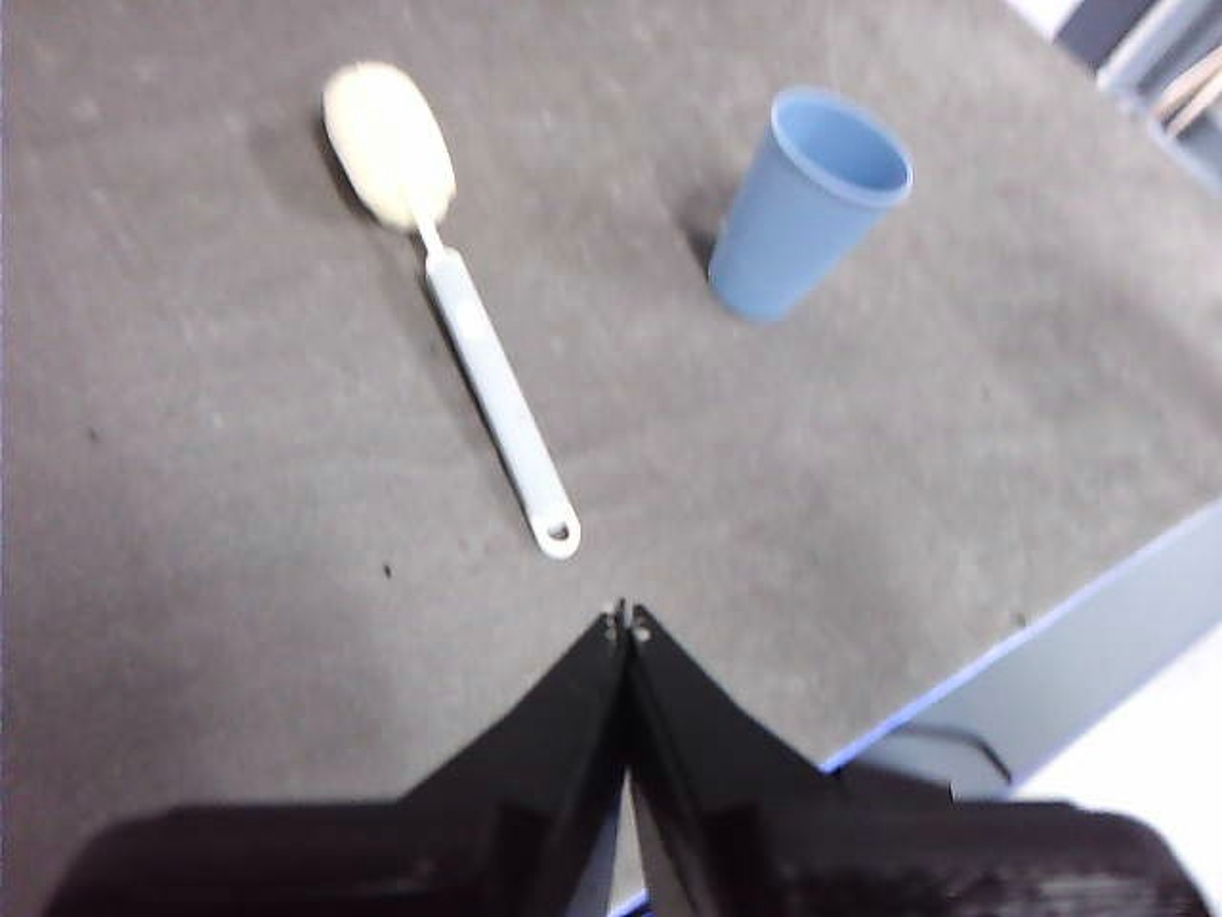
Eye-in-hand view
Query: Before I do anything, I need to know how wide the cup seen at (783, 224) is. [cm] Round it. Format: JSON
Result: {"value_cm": 7}
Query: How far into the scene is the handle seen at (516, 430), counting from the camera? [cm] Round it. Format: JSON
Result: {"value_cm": 39}
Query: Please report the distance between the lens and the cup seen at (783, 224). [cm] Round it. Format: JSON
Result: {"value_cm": 46}
